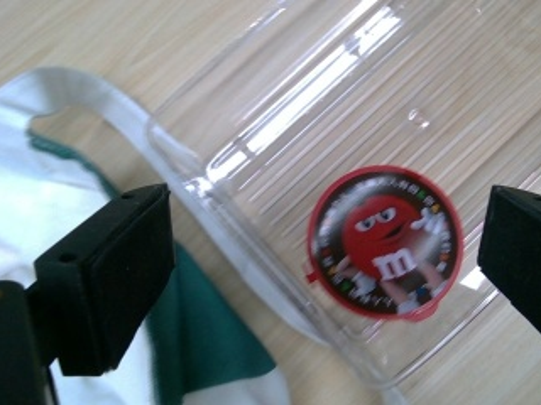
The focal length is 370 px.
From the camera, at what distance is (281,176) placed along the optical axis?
0.790 feet

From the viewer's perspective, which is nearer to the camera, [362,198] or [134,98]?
[362,198]

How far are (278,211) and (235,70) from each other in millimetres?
104

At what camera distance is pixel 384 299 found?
0.144m

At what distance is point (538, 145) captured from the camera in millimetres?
219

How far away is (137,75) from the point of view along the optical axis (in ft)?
0.880

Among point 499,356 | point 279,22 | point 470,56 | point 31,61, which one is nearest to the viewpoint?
point 499,356

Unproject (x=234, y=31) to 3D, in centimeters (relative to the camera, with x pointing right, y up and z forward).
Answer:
(-2.5, 12.1, 26.2)

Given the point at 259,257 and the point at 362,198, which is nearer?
the point at 362,198

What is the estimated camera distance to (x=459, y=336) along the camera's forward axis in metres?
0.210

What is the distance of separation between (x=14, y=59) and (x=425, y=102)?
29.7cm

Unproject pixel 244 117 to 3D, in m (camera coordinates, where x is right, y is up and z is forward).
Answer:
(-0.017, 0.058, 0.251)

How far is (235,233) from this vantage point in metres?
0.239

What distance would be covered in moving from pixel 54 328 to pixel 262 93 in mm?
209

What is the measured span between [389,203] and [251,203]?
0.111m

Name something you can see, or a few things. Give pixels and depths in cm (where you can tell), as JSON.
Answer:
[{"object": "clear box", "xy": [469, 76]}, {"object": "candy tub", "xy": [382, 242], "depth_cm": 14.6}]

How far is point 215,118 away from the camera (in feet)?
0.832

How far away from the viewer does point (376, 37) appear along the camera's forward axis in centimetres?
24.5
